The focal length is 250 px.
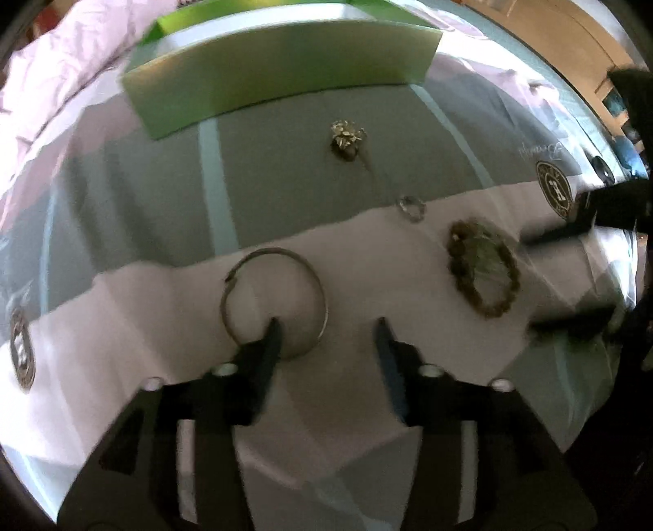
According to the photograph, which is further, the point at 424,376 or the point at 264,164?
the point at 264,164

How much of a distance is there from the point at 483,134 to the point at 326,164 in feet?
0.570

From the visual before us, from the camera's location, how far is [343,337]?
4.95 inches

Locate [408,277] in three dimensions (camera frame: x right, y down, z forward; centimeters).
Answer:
(4.7, 1.1, 13.9)

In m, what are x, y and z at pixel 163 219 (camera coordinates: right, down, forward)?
(-0.106, -0.025, 0.137)

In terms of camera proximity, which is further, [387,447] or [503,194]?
[503,194]

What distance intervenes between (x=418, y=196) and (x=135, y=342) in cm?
20.2

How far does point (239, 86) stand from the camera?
150 mm

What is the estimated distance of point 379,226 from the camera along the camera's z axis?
0.485 feet

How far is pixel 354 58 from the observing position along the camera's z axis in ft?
0.519

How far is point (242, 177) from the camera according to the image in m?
0.151

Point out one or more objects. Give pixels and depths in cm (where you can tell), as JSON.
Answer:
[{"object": "bedspread", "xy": [408, 286], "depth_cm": 13.7}, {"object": "green box", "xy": [286, 78], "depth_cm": 16.0}, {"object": "gold brooch", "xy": [347, 137], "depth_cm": 15.8}, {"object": "small ring", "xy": [411, 207]}, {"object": "beaded bracelet", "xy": [484, 268]}, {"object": "metal bangle", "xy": [274, 302]}]

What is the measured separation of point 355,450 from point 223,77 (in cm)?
25.4

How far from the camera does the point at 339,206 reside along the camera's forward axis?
0.491ft

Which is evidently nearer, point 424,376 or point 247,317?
point 424,376

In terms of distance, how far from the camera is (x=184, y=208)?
141mm

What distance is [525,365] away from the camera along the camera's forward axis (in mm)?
125

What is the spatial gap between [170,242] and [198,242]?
0.020 metres
